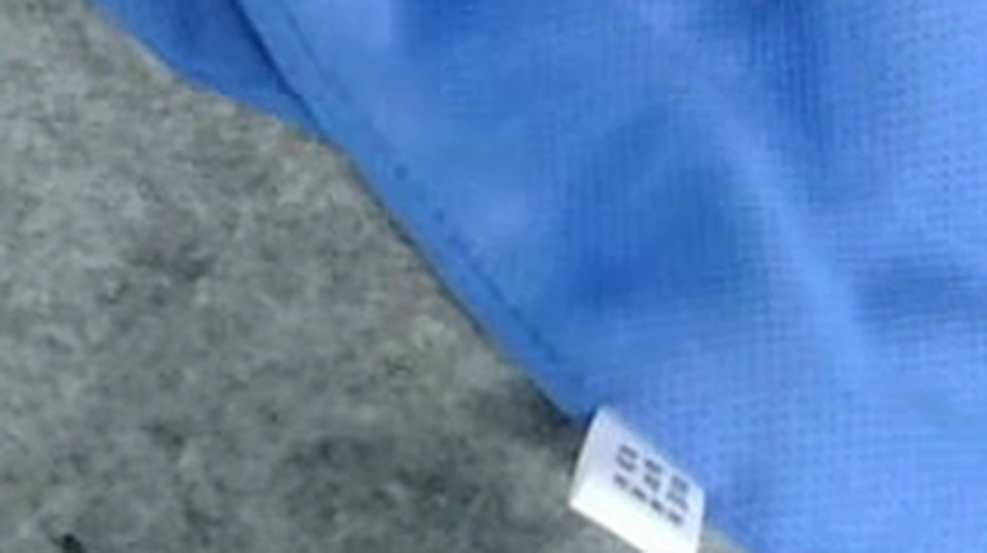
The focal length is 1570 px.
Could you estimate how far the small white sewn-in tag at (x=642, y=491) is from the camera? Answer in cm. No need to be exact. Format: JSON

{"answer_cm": 17}

